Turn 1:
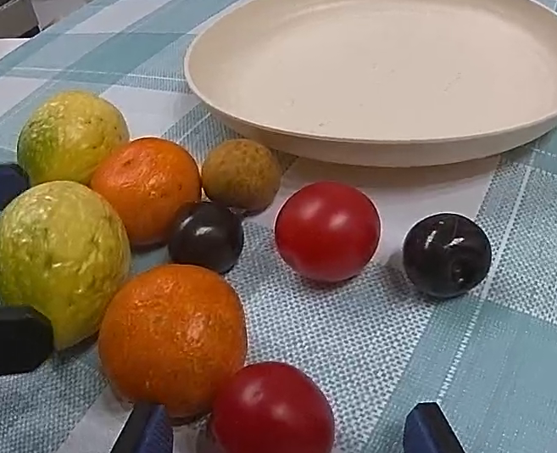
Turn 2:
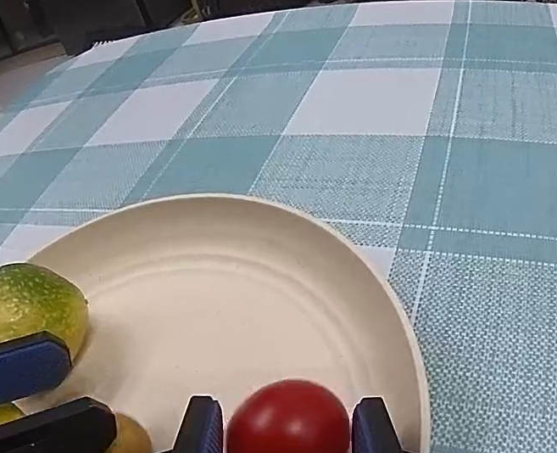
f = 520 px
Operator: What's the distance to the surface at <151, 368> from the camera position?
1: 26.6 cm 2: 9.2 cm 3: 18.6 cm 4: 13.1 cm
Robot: 3: 18.6 cm
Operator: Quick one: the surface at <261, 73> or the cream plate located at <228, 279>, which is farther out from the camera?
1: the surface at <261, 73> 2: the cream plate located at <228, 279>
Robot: 1: the surface at <261, 73>
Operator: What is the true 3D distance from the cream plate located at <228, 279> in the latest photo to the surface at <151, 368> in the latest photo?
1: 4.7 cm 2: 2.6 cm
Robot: 1: 4.7 cm
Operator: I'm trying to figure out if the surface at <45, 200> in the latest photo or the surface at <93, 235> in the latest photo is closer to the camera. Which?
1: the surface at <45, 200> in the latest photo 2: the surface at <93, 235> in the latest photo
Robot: 2: the surface at <93, 235> in the latest photo
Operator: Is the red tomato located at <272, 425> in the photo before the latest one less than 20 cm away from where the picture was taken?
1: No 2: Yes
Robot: 2: Yes
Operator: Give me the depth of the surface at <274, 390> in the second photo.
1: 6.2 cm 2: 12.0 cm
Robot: 2: 12.0 cm
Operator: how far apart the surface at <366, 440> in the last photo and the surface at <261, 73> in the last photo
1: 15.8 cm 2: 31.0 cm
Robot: 2: 31.0 cm
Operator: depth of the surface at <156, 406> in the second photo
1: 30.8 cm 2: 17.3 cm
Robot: 2: 17.3 cm
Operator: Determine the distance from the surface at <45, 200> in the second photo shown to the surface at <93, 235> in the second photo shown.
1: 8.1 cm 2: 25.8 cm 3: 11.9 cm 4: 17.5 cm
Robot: 3: 11.9 cm
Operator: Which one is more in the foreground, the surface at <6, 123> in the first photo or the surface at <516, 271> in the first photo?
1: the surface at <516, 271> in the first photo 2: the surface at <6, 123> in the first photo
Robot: 1: the surface at <516, 271> in the first photo
